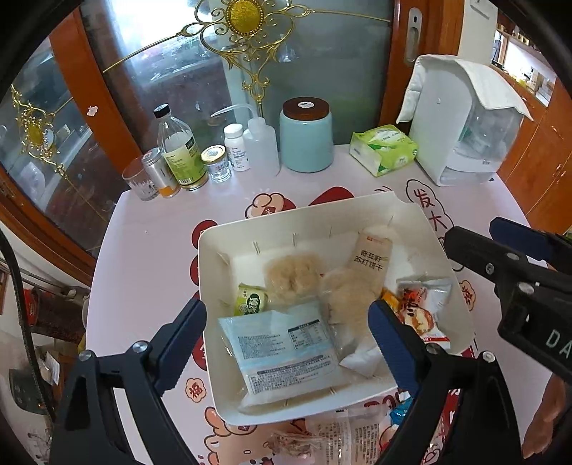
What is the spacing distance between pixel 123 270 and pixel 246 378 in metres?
0.34

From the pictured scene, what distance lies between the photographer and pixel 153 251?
1.237 feet

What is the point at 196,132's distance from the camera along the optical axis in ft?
1.39

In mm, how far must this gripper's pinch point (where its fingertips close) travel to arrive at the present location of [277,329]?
144

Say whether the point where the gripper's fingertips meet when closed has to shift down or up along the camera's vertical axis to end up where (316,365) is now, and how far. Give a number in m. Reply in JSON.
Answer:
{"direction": "down", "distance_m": 0.113}

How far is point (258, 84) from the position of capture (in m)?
0.36

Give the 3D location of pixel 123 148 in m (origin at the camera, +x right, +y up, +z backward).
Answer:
(-0.377, 0.219, -0.379)

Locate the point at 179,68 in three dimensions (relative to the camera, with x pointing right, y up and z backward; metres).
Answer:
(-0.203, 0.336, -0.289)

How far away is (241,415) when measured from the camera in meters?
0.18

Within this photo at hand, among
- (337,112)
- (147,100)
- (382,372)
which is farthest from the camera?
(337,112)

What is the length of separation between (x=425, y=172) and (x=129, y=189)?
765mm

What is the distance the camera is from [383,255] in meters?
0.32

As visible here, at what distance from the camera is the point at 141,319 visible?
0.31m

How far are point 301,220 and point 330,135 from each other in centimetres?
20.4

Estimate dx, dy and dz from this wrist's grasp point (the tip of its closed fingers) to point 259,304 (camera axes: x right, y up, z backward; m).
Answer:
(-0.035, -0.052, -0.166)

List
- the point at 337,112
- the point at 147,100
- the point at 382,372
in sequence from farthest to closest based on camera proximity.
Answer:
the point at 337,112
the point at 147,100
the point at 382,372

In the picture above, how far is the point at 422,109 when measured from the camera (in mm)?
338

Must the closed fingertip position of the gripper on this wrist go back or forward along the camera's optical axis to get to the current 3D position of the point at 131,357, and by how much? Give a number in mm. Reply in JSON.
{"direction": "back", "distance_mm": 72}

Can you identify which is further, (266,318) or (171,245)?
(171,245)

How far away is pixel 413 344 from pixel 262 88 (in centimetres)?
47.8

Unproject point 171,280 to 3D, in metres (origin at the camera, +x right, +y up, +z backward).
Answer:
(-0.197, -0.067, -0.344)

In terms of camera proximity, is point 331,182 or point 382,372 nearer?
point 382,372

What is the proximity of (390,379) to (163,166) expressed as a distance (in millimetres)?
522

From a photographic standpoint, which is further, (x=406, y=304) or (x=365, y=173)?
(x=365, y=173)

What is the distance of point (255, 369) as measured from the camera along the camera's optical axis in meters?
0.22

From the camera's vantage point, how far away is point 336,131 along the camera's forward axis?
49.8 centimetres

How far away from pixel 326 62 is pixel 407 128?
254 millimetres
